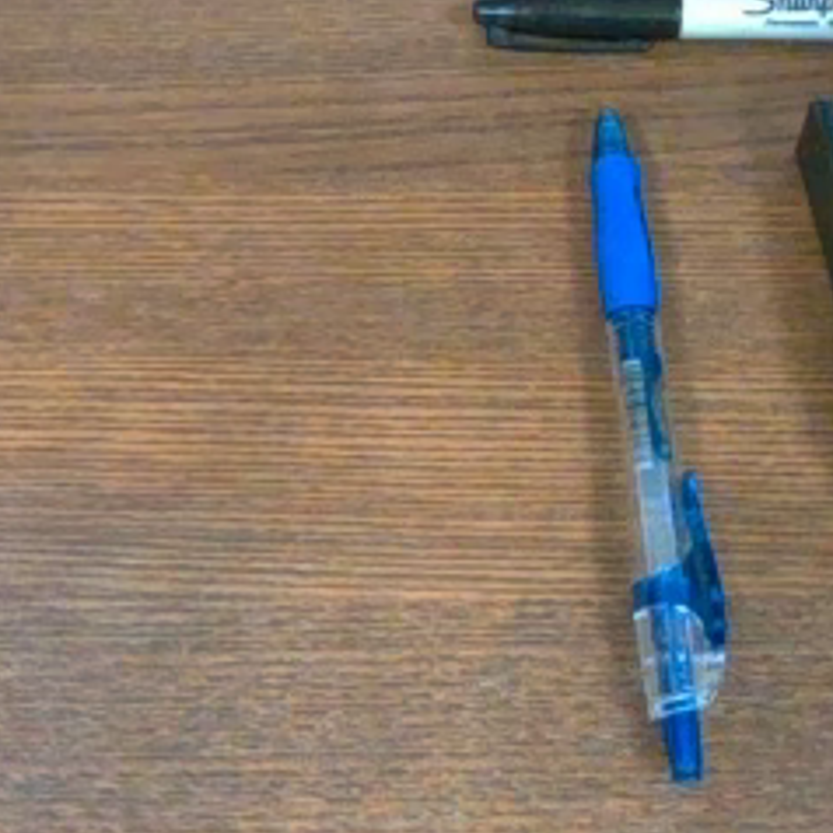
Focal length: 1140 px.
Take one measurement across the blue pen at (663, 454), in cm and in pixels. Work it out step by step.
True size ~ 12.8 cm
Opposite edges: (632, 156), (697, 780)
Size in the image = sqrt((697 - 632)**2 + (780 - 156)**2) = 627 px
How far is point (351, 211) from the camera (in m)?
0.260
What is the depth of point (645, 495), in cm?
21.2
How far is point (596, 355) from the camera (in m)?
0.237
